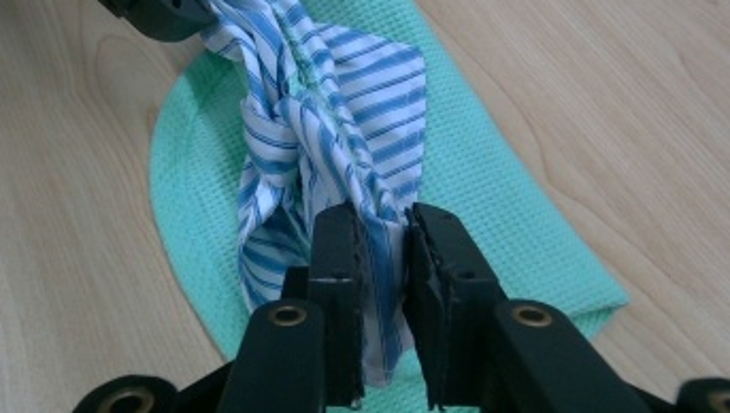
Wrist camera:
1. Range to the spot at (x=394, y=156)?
around 15.8 centimetres
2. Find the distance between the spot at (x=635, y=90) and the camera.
around 21.7 centimetres
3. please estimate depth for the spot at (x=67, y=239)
around 14.8 centimetres
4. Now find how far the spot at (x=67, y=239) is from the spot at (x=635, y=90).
around 24.1 centimetres
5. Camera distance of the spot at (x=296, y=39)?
around 14.6 centimetres
